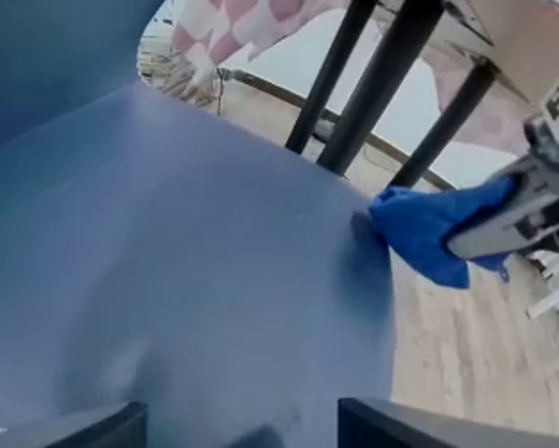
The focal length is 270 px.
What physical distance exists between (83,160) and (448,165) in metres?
2.68

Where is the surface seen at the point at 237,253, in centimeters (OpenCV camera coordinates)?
(-3.0, 2.1, 19.1)

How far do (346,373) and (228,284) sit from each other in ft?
0.32

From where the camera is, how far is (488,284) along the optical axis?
4.843 feet

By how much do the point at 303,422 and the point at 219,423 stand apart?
0.05 metres

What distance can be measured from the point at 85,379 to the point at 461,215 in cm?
28.2

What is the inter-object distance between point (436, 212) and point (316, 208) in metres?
0.11

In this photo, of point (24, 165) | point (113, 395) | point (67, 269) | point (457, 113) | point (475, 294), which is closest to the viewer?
point (113, 395)

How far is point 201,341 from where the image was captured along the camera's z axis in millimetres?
136

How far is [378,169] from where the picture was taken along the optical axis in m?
1.93

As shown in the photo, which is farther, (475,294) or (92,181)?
(475,294)

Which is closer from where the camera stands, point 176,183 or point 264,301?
point 264,301

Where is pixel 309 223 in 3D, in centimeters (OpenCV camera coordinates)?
(2.8, -0.1, 25.4)

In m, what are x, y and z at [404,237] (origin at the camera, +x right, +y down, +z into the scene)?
(0.122, 0.011, 0.258)

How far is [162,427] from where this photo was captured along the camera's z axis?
9.7 centimetres

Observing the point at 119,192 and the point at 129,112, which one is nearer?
the point at 119,192

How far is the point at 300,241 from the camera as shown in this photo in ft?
0.76

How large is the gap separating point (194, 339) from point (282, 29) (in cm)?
111.5

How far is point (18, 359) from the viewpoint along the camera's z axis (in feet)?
0.28

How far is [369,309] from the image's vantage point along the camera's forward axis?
208mm

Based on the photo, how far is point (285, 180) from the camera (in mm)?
294

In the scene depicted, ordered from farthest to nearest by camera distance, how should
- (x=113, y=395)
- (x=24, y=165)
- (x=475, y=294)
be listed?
(x=475, y=294)
(x=24, y=165)
(x=113, y=395)

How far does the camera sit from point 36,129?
19.4cm
